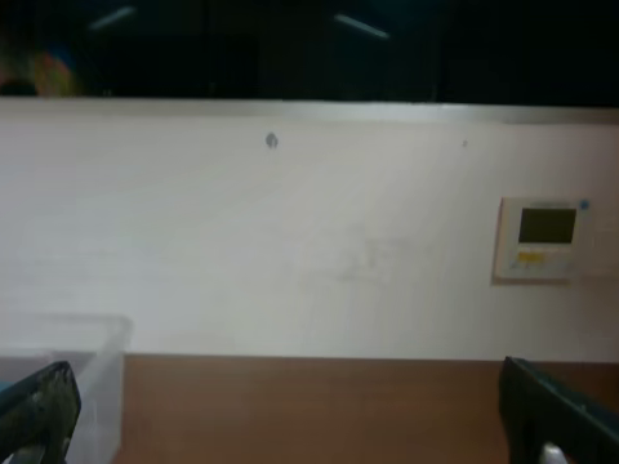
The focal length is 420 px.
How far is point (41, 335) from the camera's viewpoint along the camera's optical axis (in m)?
0.437

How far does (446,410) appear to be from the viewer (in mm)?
544

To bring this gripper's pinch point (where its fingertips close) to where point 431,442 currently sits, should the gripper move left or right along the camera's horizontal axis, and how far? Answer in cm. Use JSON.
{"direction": "right", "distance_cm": 14.4}

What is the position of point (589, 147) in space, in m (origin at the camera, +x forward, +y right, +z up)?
(0.611, 0.391, 0.118)

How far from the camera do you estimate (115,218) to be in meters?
0.604

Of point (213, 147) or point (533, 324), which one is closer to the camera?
point (213, 147)

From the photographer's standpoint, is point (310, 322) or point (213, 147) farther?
point (310, 322)

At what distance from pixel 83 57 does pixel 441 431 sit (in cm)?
67.8

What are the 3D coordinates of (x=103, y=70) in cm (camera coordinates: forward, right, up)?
(57.0, -29.2, 23.0)

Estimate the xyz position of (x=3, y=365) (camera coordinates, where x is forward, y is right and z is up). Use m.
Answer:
(0.437, -0.340, -0.148)

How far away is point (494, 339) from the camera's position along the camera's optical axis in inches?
26.47

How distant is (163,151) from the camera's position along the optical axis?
1.927 feet

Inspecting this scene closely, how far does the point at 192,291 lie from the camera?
2.080 feet

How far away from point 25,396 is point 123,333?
1.211ft

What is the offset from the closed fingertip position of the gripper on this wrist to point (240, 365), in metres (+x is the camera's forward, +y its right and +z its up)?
(0.534, -0.098, -0.168)

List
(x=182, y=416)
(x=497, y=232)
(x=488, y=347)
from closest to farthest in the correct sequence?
(x=182, y=416) < (x=497, y=232) < (x=488, y=347)

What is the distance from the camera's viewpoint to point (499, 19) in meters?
0.593

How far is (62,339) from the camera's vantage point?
440mm

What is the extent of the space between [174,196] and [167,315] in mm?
188

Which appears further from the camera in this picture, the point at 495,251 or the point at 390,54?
the point at 495,251

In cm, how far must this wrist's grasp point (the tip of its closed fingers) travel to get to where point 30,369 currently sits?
47.5

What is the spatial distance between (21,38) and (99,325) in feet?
1.411

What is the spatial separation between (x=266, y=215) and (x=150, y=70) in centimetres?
26.4

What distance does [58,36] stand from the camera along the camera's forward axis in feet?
1.827

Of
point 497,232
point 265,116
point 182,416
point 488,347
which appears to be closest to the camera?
point 182,416

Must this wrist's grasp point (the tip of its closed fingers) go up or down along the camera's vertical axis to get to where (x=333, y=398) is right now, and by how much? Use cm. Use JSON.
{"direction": "down", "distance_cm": 18.7}

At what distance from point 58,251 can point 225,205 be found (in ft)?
0.876
